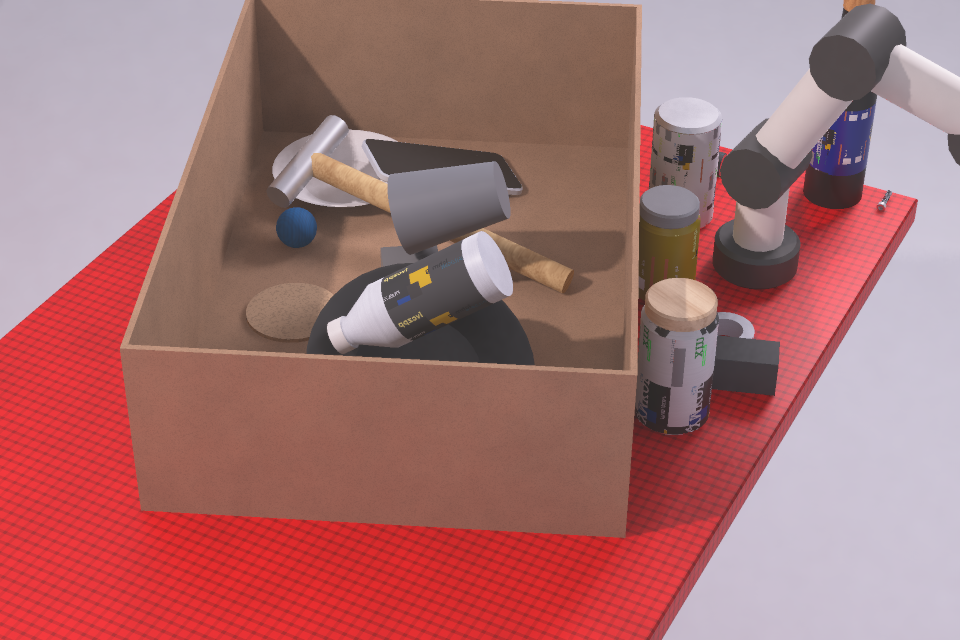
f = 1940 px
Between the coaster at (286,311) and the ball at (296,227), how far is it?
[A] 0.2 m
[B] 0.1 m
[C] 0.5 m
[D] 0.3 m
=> B
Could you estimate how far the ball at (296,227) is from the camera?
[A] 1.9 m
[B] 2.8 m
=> A
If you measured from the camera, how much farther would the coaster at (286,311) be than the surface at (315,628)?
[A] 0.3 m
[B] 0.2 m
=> A
